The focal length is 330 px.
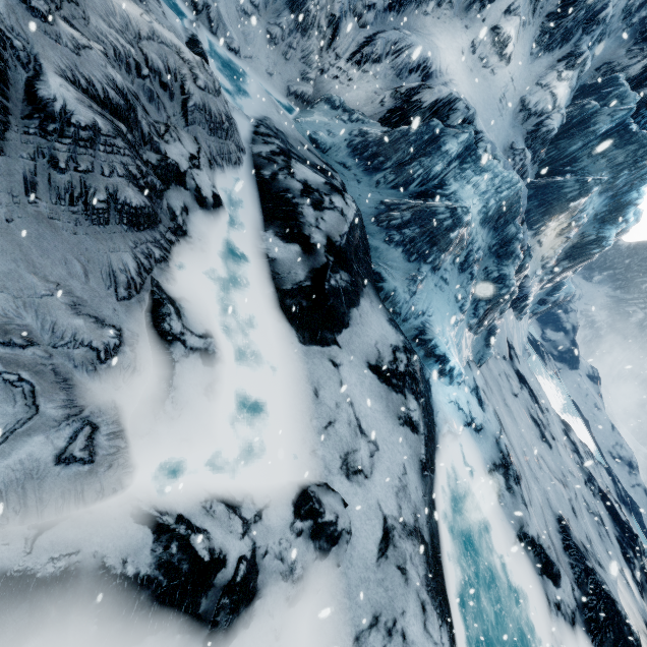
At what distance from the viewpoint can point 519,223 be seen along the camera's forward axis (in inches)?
559

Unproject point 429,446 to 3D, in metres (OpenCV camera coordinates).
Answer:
(2.71, 3.12, 8.29)

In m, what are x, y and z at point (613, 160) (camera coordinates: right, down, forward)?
(21.02, -11.82, 23.56)

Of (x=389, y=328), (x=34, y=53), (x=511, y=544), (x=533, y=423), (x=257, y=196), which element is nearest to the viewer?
(x=34, y=53)

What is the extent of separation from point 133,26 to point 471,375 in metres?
14.3

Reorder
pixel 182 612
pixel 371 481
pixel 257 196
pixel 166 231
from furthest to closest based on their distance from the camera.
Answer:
pixel 257 196
pixel 371 481
pixel 166 231
pixel 182 612

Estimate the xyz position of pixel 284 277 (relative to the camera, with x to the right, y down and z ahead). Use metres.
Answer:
(-0.84, -0.99, 6.98)

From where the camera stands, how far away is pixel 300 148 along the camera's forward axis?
1084 cm

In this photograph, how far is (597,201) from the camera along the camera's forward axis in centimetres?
2487

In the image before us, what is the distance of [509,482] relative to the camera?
11.3m

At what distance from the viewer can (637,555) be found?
19.7 metres

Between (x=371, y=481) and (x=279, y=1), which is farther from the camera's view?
(x=279, y=1)

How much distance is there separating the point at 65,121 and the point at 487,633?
1209cm

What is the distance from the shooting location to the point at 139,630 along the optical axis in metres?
3.10

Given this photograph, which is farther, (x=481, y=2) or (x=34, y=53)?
(x=481, y=2)

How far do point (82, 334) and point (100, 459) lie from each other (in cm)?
136

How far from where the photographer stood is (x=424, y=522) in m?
6.63

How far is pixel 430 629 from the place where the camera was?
5238mm

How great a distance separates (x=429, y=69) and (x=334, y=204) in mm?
12377

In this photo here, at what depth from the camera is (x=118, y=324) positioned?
4.09m

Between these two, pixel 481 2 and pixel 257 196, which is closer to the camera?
pixel 257 196

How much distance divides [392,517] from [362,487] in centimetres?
80

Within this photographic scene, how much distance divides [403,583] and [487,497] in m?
6.28
